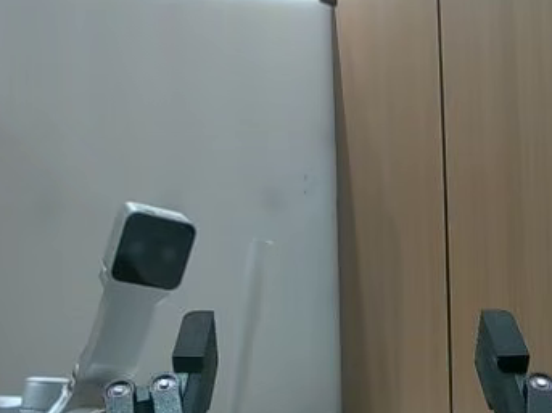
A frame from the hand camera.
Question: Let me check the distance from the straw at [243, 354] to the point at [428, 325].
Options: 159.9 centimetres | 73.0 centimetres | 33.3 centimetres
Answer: 33.3 centimetres

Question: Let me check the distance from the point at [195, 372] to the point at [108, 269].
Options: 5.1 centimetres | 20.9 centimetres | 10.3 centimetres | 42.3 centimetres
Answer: 20.9 centimetres

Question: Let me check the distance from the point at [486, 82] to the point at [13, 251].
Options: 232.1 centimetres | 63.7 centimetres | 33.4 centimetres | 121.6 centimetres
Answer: 63.7 centimetres

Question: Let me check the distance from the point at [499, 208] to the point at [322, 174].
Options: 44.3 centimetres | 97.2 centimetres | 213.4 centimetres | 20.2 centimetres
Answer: 44.3 centimetres

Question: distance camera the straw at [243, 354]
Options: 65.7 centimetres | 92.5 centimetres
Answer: 92.5 centimetres

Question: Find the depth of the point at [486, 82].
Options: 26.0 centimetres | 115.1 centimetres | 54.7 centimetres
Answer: 54.7 centimetres

